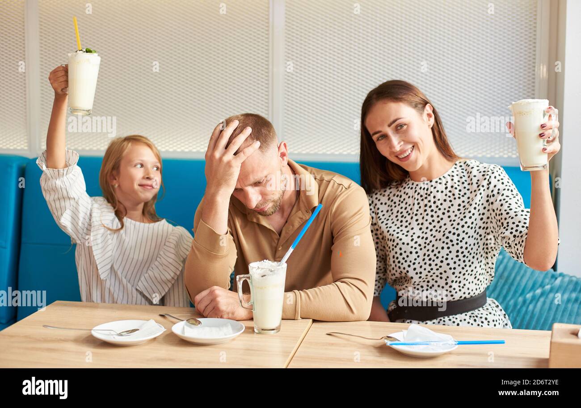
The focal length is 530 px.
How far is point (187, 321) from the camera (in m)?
1.19
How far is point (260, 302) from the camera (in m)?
1.16
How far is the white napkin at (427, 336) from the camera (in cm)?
110.3
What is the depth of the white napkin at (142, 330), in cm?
115.5
